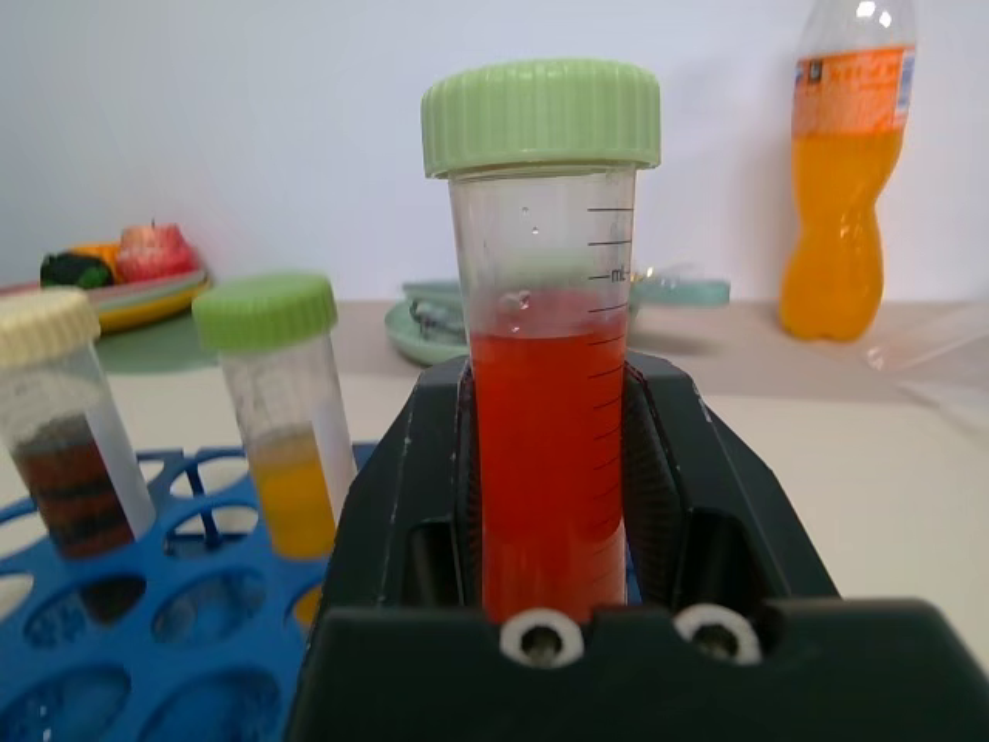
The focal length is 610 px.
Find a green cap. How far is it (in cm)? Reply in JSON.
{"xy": [536, 112], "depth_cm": 7.1}
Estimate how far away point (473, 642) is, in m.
0.055
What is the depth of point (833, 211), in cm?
37.9
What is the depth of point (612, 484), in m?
0.093
